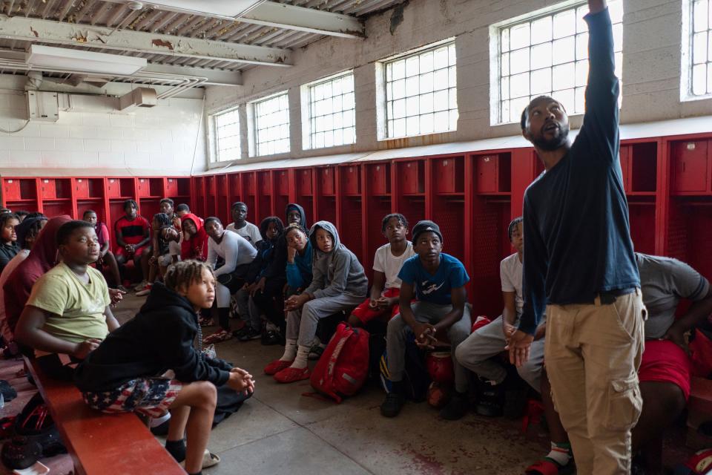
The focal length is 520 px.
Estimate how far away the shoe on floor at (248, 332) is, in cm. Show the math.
Endpoints: (236, 335), (261, 331)
Real size ~ 30.0 cm
Apparent size = sqrt((261 - 236)**2 + (335 - 331)**2) = 25 px
Distance from the camera = focal length * real size / apparent size = 520 * 30.0 / 25 = 624.0 cm
